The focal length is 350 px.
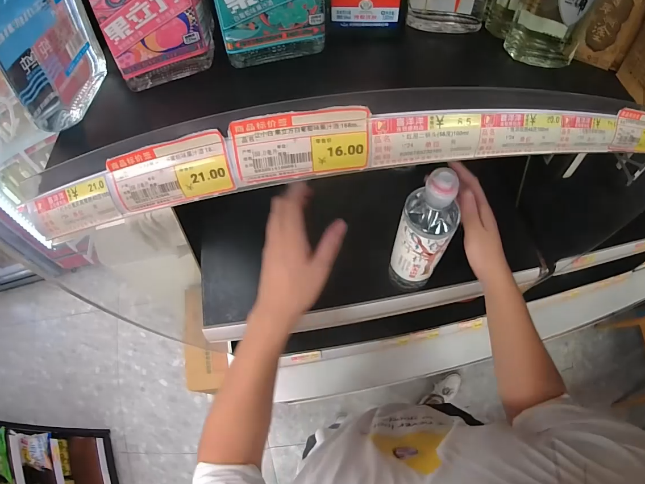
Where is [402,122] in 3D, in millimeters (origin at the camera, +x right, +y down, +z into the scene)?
(40, -62, 170)

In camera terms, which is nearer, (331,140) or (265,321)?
(331,140)

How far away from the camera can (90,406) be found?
1.52 m

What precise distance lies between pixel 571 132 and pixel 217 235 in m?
0.51

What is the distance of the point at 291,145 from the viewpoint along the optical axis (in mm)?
171

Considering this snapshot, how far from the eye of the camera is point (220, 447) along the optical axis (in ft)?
1.21

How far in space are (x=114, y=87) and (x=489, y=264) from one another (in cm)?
44.3

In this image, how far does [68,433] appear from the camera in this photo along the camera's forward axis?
1.35 m

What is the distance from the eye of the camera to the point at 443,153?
18.5 cm

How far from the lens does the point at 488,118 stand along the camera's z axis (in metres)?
0.17

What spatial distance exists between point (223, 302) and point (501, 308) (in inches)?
15.45

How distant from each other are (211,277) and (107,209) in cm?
36.7

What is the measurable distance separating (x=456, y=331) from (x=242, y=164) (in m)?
0.74

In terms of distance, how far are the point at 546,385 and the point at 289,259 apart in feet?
1.25

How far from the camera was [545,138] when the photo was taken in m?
0.18

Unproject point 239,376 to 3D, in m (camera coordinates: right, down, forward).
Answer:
(-0.099, 0.153, 0.375)

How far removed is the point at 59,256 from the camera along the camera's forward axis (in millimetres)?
1814

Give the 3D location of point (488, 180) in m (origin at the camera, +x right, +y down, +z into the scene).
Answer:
(0.291, -0.111, 0.561)

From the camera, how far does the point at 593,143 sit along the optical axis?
18.5 cm
